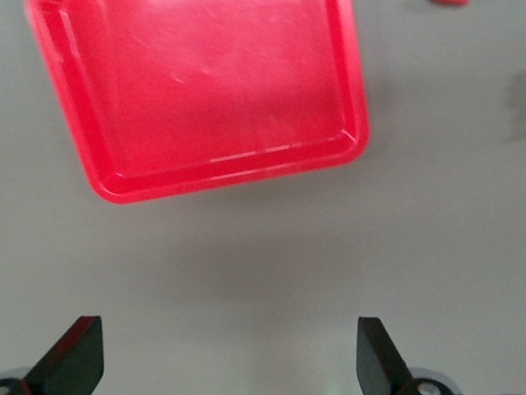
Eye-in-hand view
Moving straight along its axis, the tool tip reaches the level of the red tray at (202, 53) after 33.3 cm.
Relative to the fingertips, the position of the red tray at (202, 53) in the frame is higher.
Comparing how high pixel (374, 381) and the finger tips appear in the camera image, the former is lower.
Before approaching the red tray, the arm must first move 5.3 cm left and 15.7 cm up.
